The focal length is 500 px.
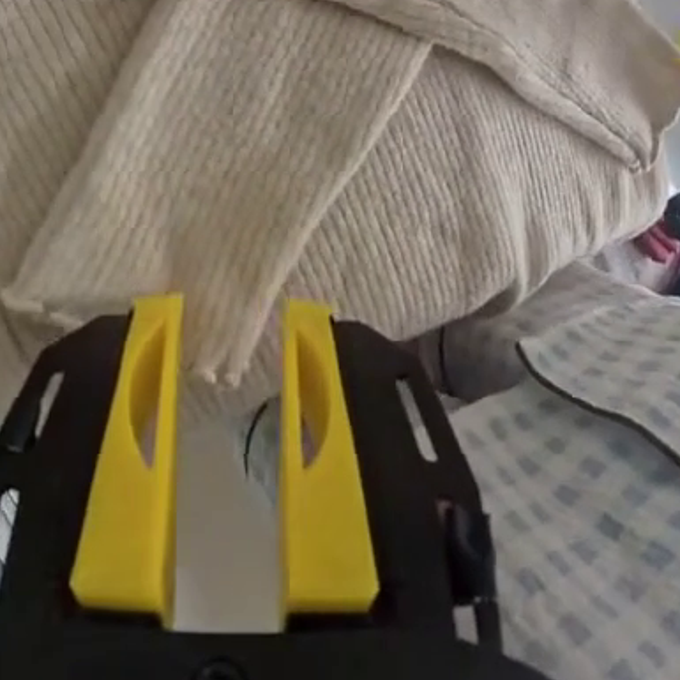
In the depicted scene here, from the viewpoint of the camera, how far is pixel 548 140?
25.6 centimetres

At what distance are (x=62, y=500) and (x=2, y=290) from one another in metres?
0.118

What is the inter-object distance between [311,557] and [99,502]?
0.033 meters

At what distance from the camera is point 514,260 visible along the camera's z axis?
0.849 feet

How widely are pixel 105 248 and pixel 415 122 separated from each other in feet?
0.464

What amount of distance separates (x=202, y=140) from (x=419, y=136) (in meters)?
0.098

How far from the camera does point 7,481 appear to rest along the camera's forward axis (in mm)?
67

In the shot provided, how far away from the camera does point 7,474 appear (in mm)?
68

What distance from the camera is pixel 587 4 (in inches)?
9.23

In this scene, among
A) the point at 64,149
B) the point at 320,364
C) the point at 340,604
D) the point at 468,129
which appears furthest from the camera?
the point at 468,129

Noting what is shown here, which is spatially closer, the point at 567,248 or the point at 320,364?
the point at 320,364

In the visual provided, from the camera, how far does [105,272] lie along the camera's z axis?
16.0 centimetres

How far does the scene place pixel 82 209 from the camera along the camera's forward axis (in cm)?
14.9

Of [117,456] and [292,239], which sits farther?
[292,239]

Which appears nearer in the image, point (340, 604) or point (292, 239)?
point (340, 604)

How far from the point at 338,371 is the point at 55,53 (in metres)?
0.147

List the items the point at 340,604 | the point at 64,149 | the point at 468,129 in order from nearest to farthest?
1. the point at 340,604
2. the point at 64,149
3. the point at 468,129

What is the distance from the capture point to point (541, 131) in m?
0.251

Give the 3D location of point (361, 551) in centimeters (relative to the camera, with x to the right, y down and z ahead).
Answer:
(0.4, 3.1, 7.1)

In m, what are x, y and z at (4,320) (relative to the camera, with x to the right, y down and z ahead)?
(-0.121, -0.006, 0.153)

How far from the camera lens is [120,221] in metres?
0.158

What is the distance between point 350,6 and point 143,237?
0.408 feet

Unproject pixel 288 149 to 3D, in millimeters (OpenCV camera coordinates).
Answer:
(-18, -73, 181)
